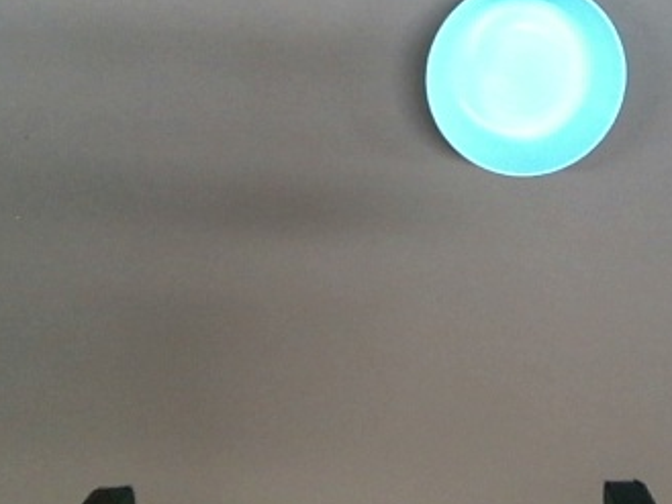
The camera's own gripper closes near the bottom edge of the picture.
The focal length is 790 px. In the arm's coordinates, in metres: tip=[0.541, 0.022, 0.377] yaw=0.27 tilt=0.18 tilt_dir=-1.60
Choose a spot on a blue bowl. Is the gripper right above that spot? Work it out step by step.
Blue bowl: at (525, 62)
Spot straight below the gripper: (431, 137)
Error right in the image: about 0.061 m
Error up in the image: about 0.049 m
Image right, in the arm's axes = (cos(yaw), sin(yaw)) = (cos(0.27), sin(0.27)) = (0.964, 0.267)
Image up, in the arm's axes = (-sin(yaw), cos(yaw)) = (-0.267, 0.964)
Move = error right * image right + error up * image up = 0.061 * (0.964, 0.267) + 0.049 * (-0.267, 0.964) = (0.046, 0.064) m
Goal = tip + move = (0.541, 0.022) + (0.046, 0.064) = (0.587, 0.086) m
Length of the move = sqrt(0.046^2 + 0.064^2) = 0.079 m
Lined up (within 0.02 m)? 0.079 >= 0.02, so no
